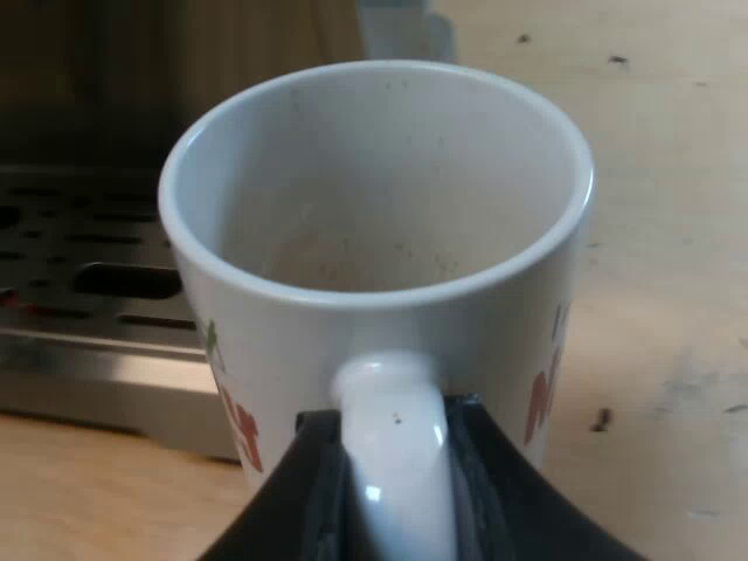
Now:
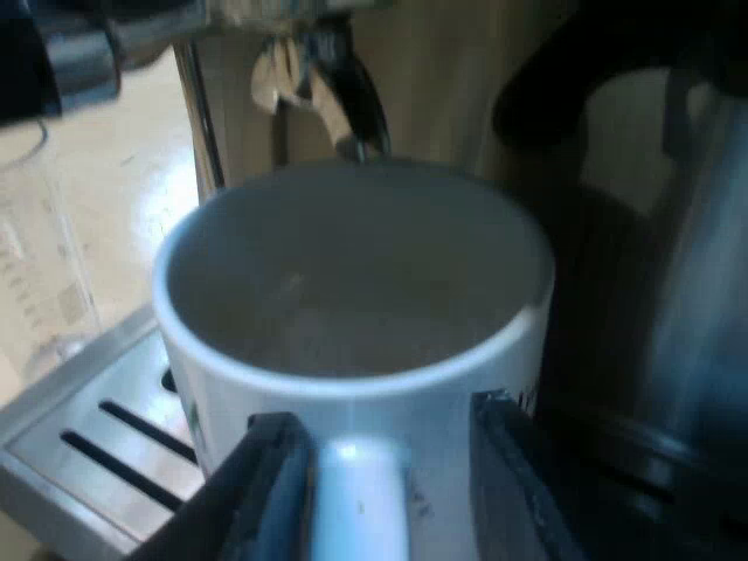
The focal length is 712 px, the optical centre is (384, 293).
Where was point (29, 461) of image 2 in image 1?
out of view
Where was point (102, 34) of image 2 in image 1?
out of view
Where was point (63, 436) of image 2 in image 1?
out of view
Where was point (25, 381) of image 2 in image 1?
out of view
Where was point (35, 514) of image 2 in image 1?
out of view
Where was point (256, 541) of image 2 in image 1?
on the gripper
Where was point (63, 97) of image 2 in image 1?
out of view
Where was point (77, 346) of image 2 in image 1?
out of view
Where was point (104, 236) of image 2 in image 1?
out of view
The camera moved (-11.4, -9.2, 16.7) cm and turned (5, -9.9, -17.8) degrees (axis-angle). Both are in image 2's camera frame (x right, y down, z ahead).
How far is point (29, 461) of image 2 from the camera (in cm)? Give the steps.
Match in image 1: out of view, so can't triangulate
Depth by eye ≈ 22.7 cm
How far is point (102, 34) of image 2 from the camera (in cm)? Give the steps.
Match in image 1: out of view, so can't triangulate
Depth by eye ≈ 12.6 cm
